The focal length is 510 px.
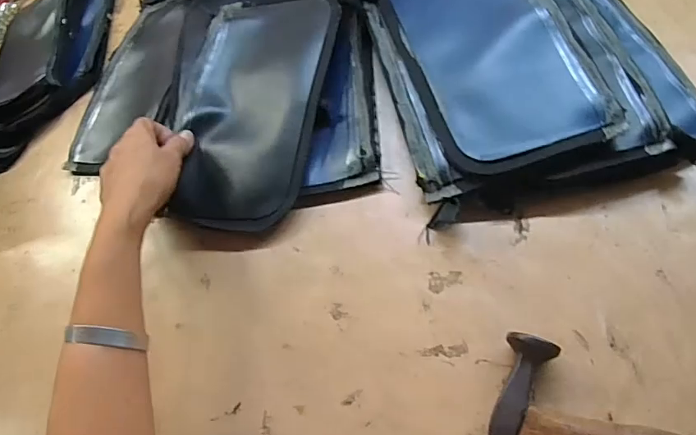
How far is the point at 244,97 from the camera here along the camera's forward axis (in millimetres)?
407

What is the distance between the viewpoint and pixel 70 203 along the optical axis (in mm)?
449

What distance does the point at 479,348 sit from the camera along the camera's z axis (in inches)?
11.78

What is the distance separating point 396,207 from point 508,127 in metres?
0.096

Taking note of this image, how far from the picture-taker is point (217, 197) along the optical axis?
1.261 ft

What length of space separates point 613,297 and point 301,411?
21.9 centimetres

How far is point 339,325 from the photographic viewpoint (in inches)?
12.96

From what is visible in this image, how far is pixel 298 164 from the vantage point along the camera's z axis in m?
0.372

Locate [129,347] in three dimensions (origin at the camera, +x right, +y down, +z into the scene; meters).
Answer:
(-0.132, 0.071, 0.274)

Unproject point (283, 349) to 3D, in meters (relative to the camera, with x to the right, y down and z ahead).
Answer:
(-0.044, 0.088, 0.332)

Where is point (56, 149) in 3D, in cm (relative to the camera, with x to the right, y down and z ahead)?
(-32.2, -9.1, 49.2)

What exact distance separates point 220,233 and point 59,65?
1.139 ft

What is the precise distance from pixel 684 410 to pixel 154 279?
1.297 ft

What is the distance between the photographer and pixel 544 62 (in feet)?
1.087

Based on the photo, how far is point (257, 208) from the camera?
372mm

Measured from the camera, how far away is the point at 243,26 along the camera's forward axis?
0.437m
